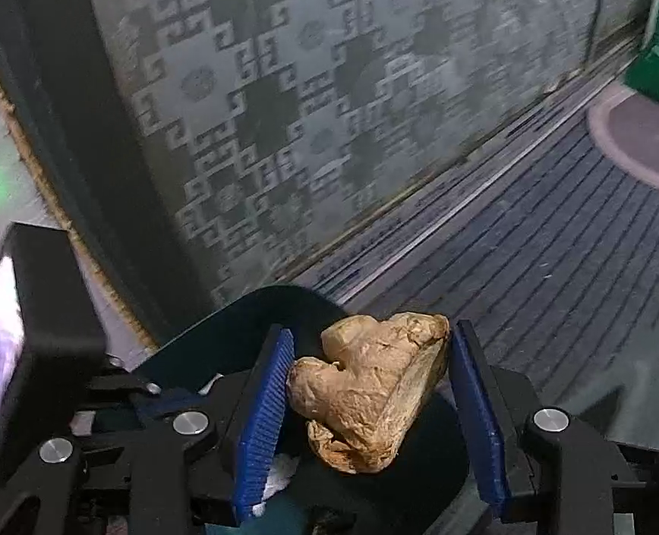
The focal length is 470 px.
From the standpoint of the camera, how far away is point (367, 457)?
97 millimetres

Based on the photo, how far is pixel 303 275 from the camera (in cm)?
56.5

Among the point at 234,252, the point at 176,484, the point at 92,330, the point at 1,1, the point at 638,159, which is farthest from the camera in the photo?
the point at 638,159

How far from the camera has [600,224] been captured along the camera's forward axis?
0.738 m

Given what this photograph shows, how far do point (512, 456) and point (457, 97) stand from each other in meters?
0.577

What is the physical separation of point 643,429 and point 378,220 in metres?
0.474

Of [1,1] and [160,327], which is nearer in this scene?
[1,1]

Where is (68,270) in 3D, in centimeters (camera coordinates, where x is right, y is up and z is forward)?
(-10.1, -0.4, 16.0)

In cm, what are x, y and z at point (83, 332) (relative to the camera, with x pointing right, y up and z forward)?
(-8.1, -2.3, 13.7)

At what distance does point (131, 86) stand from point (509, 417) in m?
0.307

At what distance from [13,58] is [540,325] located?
0.688 meters

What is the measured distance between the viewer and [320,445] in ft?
0.328

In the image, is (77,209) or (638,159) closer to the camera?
(77,209)

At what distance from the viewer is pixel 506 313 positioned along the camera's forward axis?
2.151 feet

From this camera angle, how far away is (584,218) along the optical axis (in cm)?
74.9

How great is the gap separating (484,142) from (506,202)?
0.140 meters

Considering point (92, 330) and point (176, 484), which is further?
point (92, 330)

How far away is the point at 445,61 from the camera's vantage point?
503 millimetres

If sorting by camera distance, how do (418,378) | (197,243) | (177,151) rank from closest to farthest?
(418,378)
(177,151)
(197,243)

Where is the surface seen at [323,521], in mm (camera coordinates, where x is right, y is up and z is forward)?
(-13, -287, 469)

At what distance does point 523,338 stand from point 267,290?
0.428 m

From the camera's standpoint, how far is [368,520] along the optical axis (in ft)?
1.563

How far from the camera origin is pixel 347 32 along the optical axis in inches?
15.04
